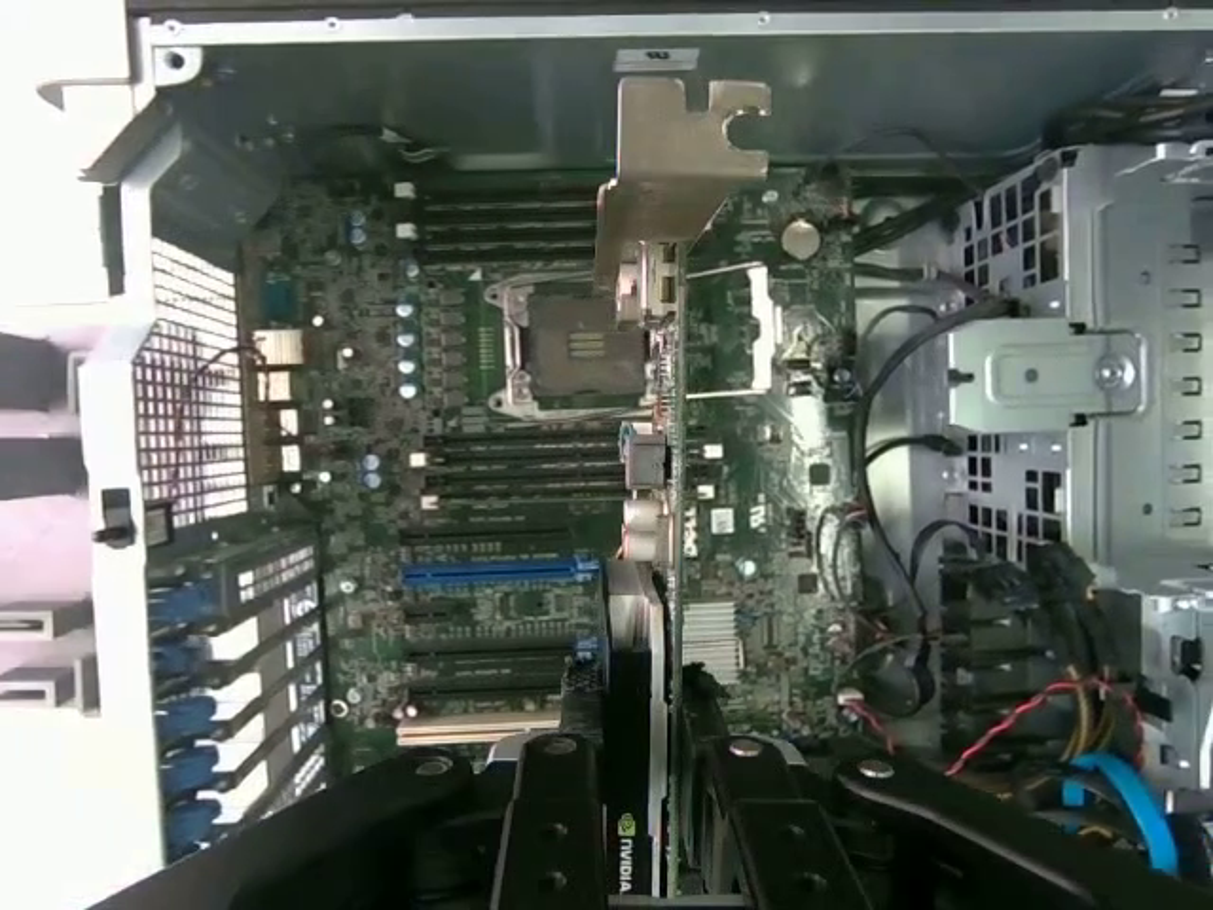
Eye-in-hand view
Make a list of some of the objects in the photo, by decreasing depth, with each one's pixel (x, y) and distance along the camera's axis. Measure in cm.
black cable: [941, 444]; 40.5 cm
green computer motherboard: [408, 457]; 38.7 cm
blue expansion slot: [575, 567]; 38.7 cm
black cable: [988, 306]; 32.6 cm
black cable: [190, 387]; 29.9 cm
blue expansion slot: [169, 658]; 27.0 cm
blue expansion slot: [186, 603]; 27.0 cm
blue expansion slot: [190, 715]; 27.0 cm
blue expansion slot: [190, 823]; 26.9 cm
blue expansion slot: [192, 768]; 26.9 cm

